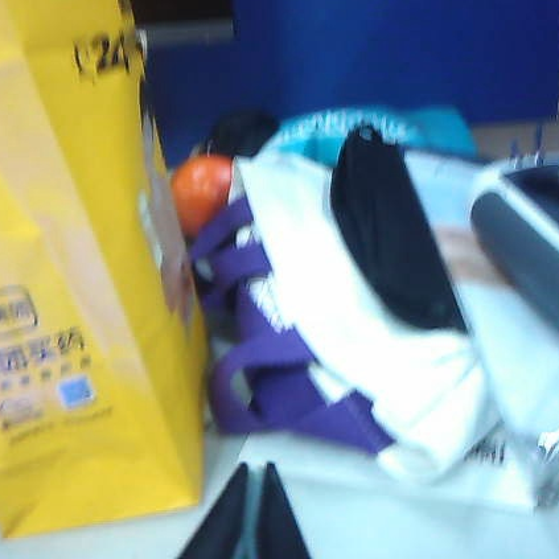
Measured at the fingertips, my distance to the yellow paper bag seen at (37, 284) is 17 cm.
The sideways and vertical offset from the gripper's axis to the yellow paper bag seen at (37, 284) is 10 cm to the left and 5 cm down.
